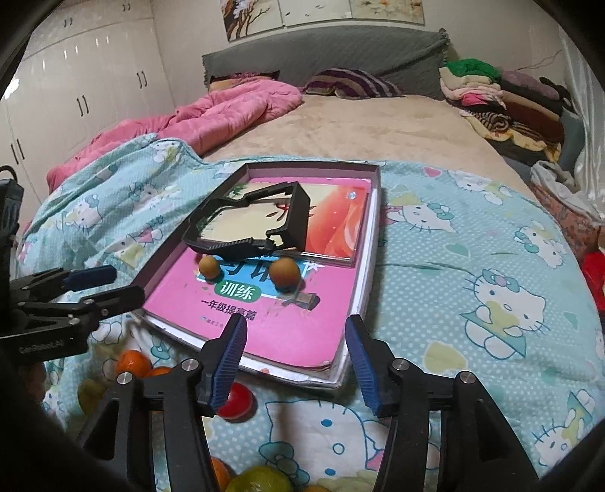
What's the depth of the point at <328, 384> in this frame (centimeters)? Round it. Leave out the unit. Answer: 12
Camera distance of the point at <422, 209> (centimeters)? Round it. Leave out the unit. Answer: 27
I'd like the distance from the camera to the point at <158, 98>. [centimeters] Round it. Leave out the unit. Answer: 188
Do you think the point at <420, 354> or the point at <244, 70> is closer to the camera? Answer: point at <420, 354>
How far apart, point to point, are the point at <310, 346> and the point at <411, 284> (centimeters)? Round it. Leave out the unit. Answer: 11
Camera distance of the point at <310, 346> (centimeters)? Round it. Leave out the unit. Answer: 17
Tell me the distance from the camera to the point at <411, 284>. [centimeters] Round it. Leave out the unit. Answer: 19
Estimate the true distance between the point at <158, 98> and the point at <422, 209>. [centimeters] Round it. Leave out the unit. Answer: 301
